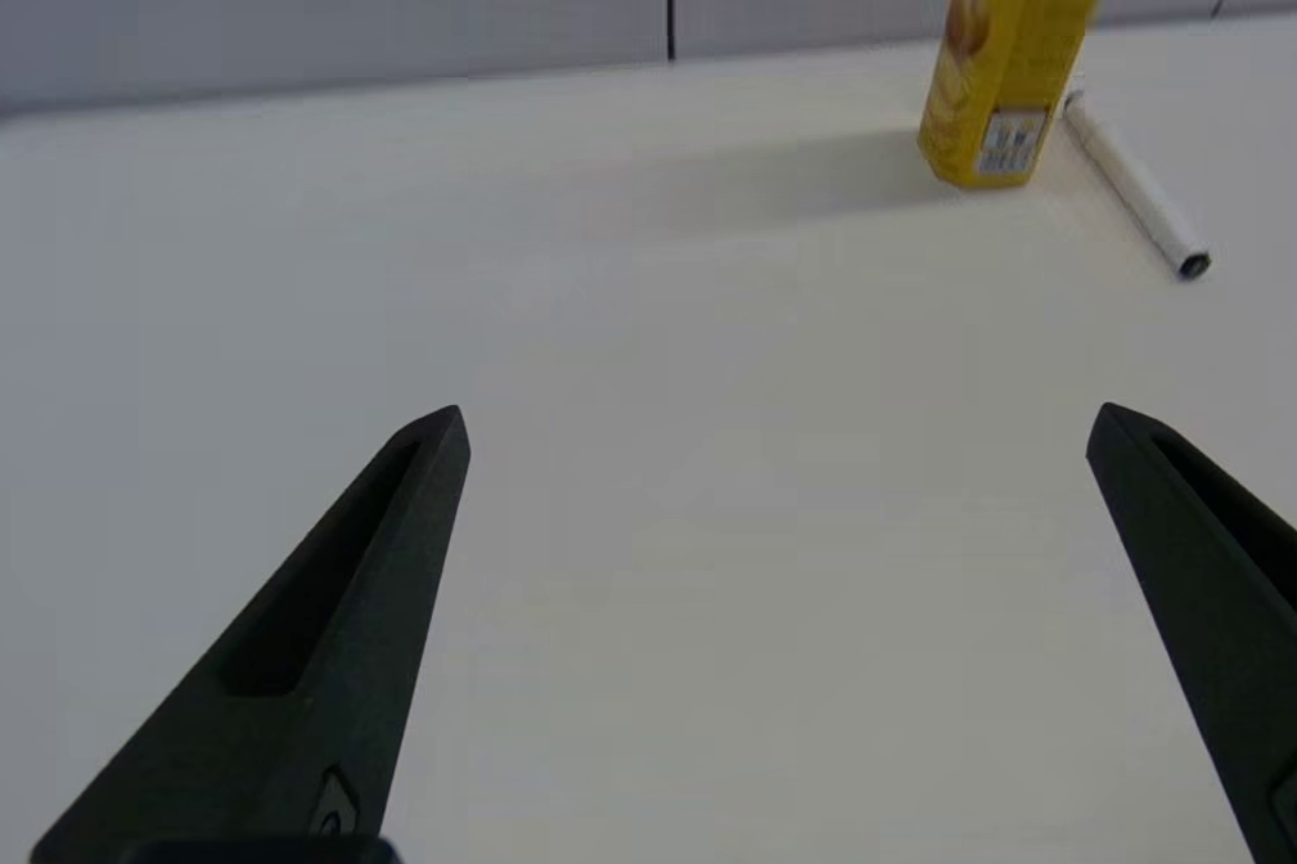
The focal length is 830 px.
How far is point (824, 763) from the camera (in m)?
0.286
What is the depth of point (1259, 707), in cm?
8.3
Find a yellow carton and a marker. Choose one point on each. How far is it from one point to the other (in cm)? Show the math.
Yellow carton: at (1014, 35), depth: about 40.0 cm
Marker: at (1122, 170), depth: about 47.2 cm
Gap across the image: about 9.6 cm
Depth gap = 47.2 - 40.0 = 7.2 cm
Straight-line distance = sqrt(gap across the image^2 + depth gap^2) = sqrt(9.6^2 + 7.2^2) = 12.0 cm
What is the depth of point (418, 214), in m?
0.450
